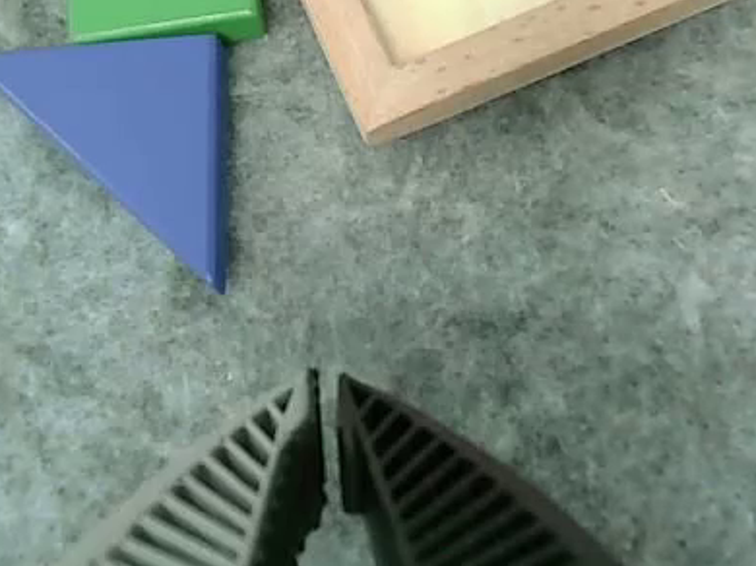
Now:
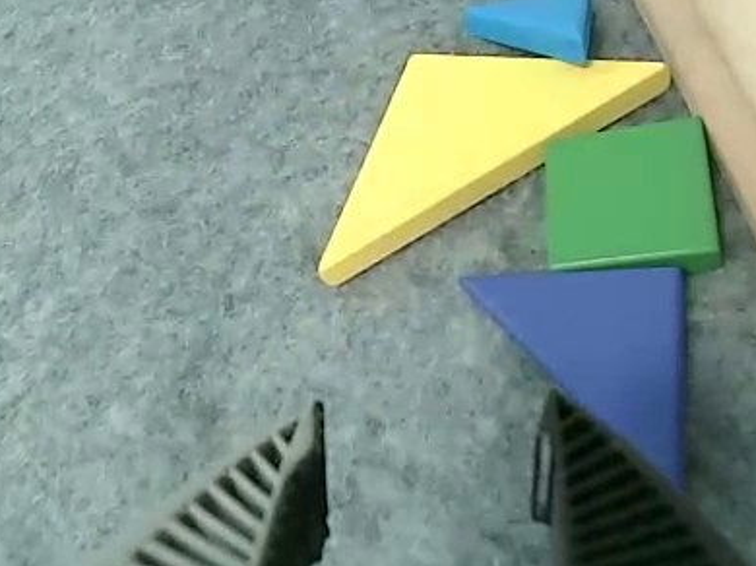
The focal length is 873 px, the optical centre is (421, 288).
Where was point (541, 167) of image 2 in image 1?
out of view
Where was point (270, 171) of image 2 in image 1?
out of view
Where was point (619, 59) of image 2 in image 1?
out of view
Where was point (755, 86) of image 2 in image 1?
out of view
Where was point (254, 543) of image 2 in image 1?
on the gripper
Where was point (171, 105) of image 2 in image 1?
out of view
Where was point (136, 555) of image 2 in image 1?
on the gripper
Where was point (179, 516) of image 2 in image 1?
on the gripper
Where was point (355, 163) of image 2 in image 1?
out of view
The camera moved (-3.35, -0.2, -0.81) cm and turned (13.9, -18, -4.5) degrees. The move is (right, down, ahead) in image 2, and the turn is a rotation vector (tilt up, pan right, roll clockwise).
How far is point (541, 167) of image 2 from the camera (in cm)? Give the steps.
Match in image 1: out of view, so can't triangulate
Estimated depth ≈ 19.8 cm
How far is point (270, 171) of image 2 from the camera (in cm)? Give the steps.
Match in image 1: out of view, so can't triangulate
Estimated depth ≈ 22.3 cm
